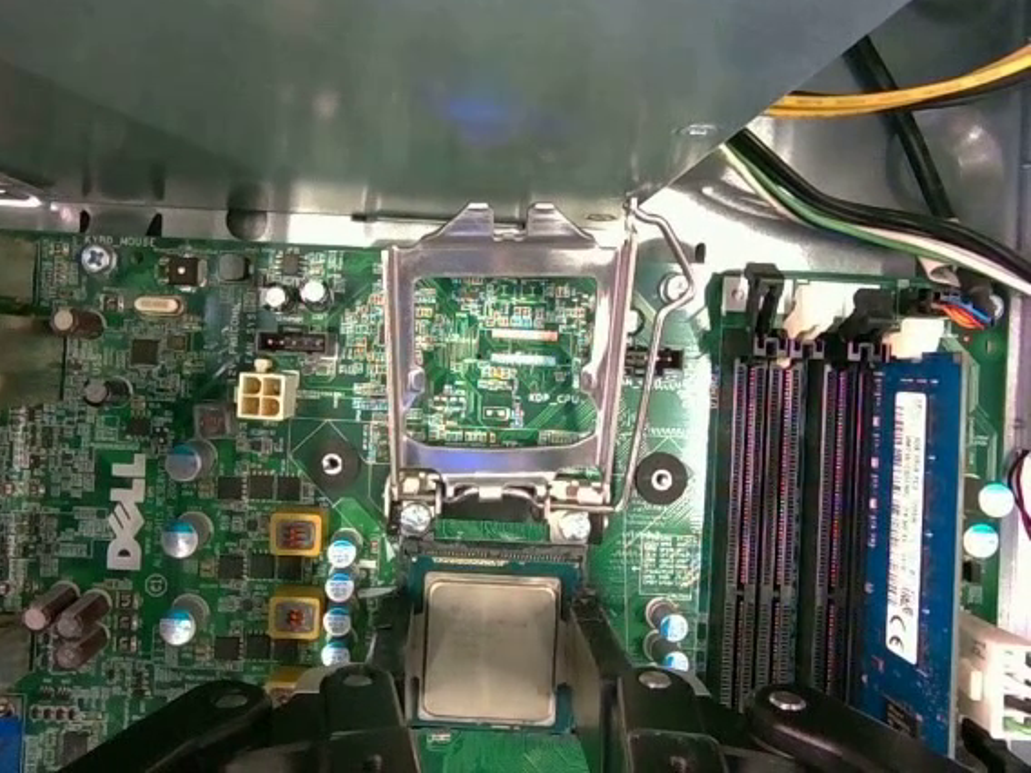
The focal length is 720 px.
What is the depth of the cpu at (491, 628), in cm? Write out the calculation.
Real span ~ 3.3 cm
Edges: (486, 725), (494, 576)
Span in the image = sqrt((494 - 486)**2 + (725 - 576)**2) = 149 px
Depth = focal length * real span / span in the image = 720 * 3.3 / 149 = 15.9 cm
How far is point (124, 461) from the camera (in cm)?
16.3
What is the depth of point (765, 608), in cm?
15.9
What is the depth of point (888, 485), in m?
0.15
